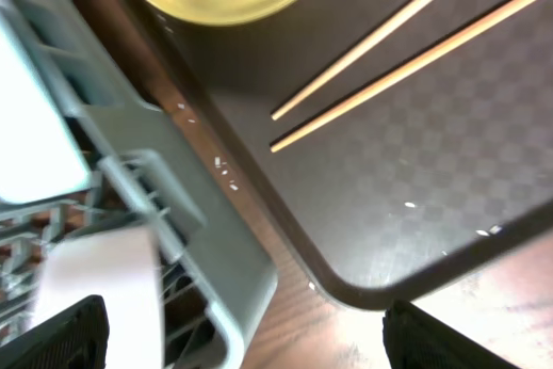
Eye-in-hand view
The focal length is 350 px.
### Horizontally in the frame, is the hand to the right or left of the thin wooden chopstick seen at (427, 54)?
left

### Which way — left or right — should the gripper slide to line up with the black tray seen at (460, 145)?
right

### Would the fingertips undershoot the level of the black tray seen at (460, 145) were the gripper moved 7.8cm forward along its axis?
yes

